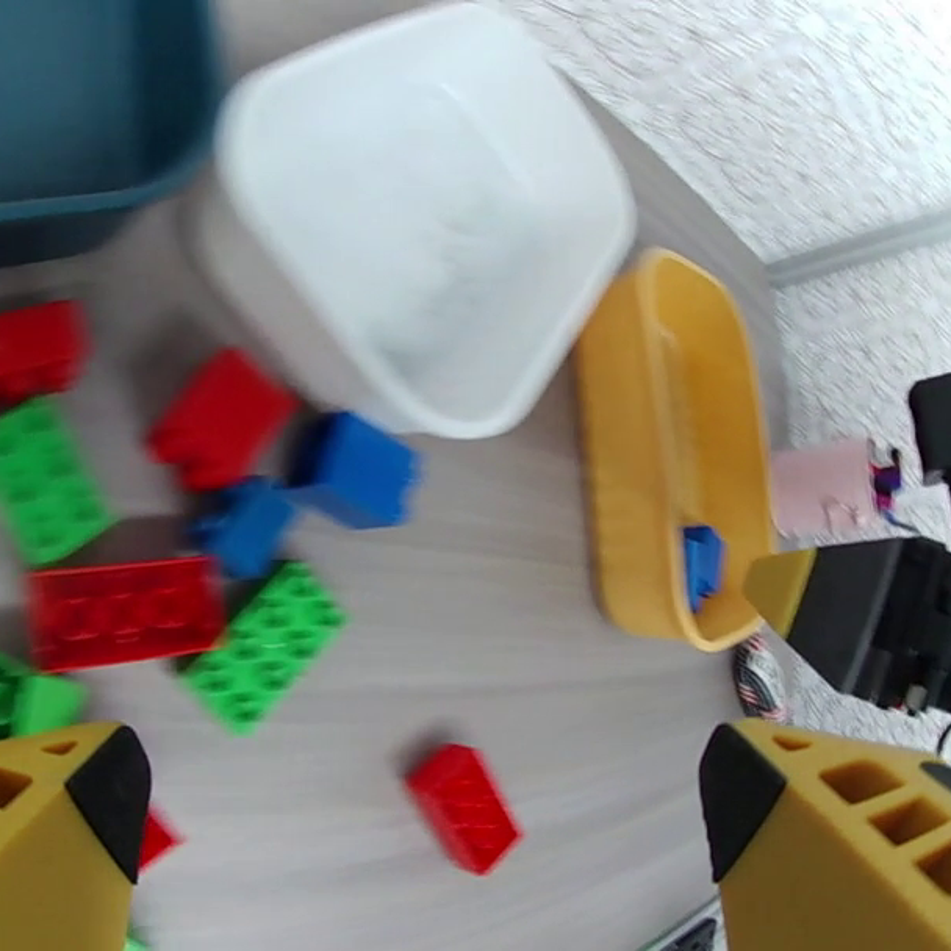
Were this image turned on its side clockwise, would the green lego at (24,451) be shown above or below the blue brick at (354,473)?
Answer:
above
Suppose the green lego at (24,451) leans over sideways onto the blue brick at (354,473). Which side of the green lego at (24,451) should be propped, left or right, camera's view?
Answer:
right
